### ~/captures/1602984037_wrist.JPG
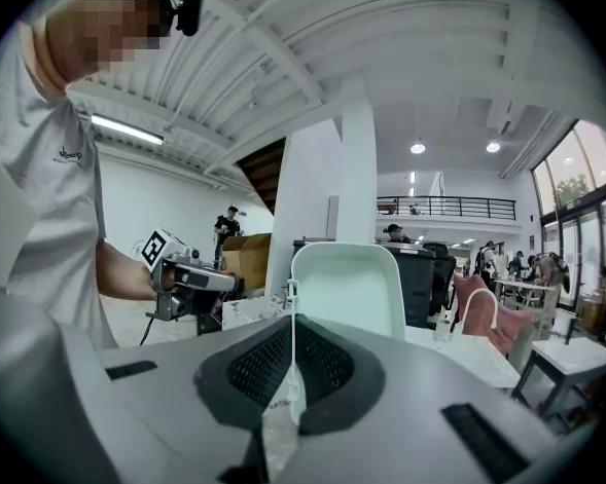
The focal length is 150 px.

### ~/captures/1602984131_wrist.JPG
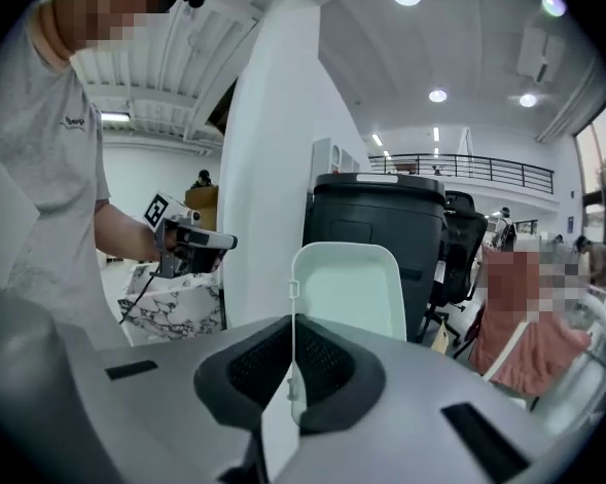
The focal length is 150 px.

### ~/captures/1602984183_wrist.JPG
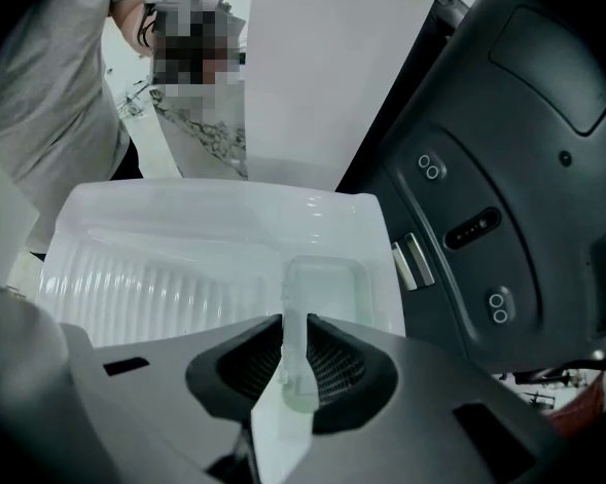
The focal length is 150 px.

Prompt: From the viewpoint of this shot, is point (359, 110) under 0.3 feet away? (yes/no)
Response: No

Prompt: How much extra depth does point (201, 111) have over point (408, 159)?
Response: 0.5 feet

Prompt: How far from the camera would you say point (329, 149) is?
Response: 1.0 feet

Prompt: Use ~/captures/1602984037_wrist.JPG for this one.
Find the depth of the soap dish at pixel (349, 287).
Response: 0.4 feet

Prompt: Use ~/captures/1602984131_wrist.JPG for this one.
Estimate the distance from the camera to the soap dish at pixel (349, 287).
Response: 0.4 feet

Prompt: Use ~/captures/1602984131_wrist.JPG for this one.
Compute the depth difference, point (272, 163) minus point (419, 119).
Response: -9.3 feet

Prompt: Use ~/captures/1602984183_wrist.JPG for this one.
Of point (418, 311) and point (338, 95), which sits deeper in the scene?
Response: Point (418, 311)

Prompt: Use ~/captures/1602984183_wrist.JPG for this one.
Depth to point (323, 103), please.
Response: 0.7 feet

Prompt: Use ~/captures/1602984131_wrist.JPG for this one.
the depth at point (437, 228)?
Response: 1.4 feet

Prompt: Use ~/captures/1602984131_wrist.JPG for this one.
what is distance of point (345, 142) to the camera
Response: 7.4 feet

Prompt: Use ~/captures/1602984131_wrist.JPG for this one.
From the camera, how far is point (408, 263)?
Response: 1.5 feet

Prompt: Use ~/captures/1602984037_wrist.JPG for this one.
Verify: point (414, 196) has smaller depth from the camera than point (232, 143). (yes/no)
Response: No

